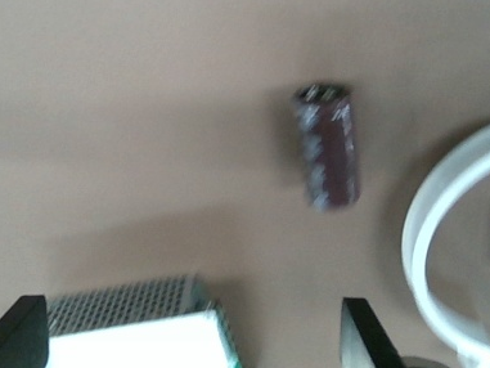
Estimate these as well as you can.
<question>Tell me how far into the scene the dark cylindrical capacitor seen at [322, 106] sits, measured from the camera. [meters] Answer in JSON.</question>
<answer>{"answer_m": 0.246}</answer>
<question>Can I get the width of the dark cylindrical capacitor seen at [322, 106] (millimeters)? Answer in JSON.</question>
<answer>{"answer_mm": 27}</answer>
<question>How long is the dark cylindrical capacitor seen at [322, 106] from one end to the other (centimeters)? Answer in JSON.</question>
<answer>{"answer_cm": 6.6}</answer>
